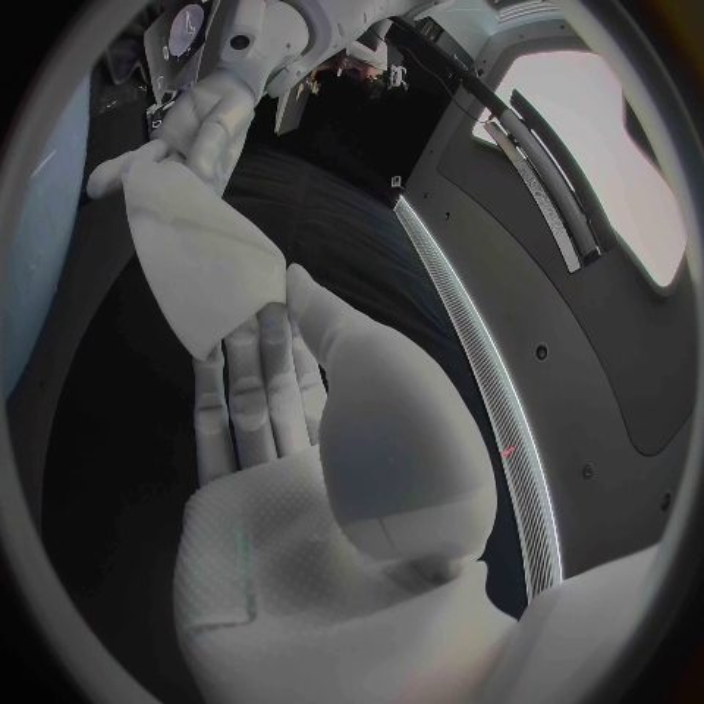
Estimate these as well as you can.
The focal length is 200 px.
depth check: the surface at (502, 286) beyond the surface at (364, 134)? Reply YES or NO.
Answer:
NO
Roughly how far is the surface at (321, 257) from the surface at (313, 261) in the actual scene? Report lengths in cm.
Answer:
approx. 8.6 cm
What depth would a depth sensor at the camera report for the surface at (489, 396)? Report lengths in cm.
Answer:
approx. 124.7 cm
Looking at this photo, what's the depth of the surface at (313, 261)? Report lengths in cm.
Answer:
approx. 106.1 cm
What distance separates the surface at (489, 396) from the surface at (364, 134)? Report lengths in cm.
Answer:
approx. 262.3 cm
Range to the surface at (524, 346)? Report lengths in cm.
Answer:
approx. 105.3 cm
